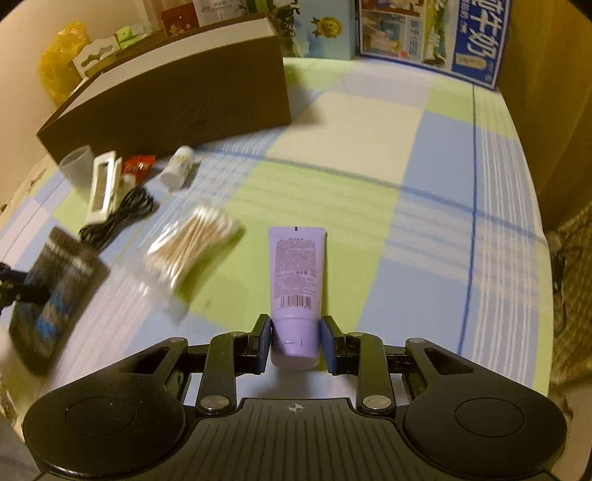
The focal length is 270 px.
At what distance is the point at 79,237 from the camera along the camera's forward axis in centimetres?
25.6

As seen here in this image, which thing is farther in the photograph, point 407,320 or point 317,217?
point 317,217

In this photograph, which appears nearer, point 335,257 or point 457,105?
point 335,257

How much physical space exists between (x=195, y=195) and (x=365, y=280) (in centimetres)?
18.7

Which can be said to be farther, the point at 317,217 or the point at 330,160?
the point at 330,160

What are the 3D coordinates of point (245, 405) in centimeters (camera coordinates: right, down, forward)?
(-1.2, 3.5, 5.6)

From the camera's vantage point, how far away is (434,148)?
26.6cm

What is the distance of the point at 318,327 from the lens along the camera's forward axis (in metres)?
0.137

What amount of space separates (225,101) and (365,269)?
0.236 meters

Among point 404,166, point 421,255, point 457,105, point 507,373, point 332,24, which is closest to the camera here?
point 507,373

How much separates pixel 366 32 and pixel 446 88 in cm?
19.3

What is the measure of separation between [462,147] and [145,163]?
379 millimetres

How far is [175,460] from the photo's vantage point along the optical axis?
0.037 metres

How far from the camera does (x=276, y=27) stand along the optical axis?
0.408 m

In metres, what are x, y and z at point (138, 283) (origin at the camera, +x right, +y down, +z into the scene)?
(-0.138, 0.024, 0.212)

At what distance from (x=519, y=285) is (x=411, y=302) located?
104 mm

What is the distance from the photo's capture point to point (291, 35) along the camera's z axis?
0.416 meters

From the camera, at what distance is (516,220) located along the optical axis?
20.4 centimetres

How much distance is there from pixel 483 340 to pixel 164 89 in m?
0.375

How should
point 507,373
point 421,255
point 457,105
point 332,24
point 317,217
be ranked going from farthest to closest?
point 332,24 > point 457,105 > point 317,217 > point 421,255 > point 507,373

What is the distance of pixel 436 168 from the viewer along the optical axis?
0.816 feet

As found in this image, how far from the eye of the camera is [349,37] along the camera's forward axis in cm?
38.6

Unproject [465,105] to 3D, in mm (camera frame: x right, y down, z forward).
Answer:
(260, -230, 319)
